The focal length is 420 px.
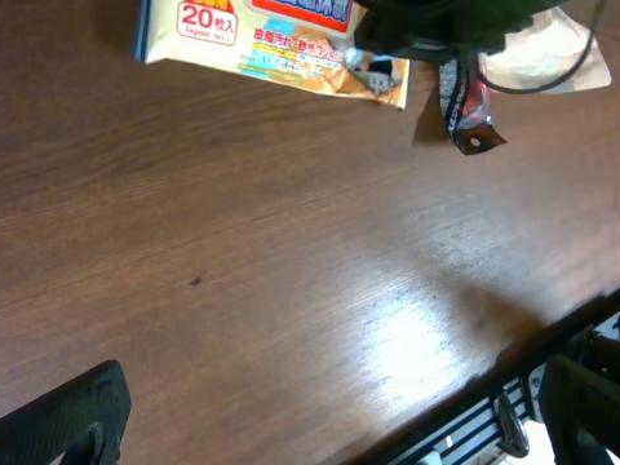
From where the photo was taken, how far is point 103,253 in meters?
0.306

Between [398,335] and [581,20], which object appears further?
[581,20]

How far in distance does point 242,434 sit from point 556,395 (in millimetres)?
321

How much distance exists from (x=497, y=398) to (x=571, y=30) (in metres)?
0.393

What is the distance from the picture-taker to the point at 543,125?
0.454 metres

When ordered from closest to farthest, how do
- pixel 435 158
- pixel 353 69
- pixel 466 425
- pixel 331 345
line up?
pixel 353 69 → pixel 331 345 → pixel 435 158 → pixel 466 425

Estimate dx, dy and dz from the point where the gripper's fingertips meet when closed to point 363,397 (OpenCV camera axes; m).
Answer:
(0.047, 0.124, 0.303)

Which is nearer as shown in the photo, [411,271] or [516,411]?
[411,271]

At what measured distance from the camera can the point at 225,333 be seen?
34.3cm

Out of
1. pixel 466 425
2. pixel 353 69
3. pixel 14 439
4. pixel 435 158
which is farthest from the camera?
pixel 466 425

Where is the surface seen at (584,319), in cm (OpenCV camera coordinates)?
(35.1, 11.1, 51.0)

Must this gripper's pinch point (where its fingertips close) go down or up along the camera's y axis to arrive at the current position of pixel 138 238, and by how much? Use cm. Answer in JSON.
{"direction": "up", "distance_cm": 3.0}

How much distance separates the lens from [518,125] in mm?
441

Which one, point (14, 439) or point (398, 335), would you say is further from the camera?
point (398, 335)

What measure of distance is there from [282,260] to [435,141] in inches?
7.48

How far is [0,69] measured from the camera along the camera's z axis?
0.904 ft

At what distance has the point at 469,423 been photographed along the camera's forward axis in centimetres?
43.3

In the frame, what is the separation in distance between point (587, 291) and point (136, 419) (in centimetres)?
52.2

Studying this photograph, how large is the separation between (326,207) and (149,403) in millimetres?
208

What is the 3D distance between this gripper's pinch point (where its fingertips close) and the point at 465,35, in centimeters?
24.9

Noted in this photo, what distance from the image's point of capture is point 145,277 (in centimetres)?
31.7

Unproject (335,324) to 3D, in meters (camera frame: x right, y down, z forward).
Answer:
(0.023, 0.083, 0.379)

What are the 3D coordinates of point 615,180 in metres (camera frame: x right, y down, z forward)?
(0.393, -0.067, 0.511)

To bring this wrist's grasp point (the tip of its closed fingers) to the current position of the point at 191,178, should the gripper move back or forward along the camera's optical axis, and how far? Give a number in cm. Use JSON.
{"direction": "forward", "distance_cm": 22.8}

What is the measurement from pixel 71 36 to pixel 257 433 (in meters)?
0.332

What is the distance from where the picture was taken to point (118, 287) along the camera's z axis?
0.312 metres

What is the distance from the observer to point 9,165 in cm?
28.2
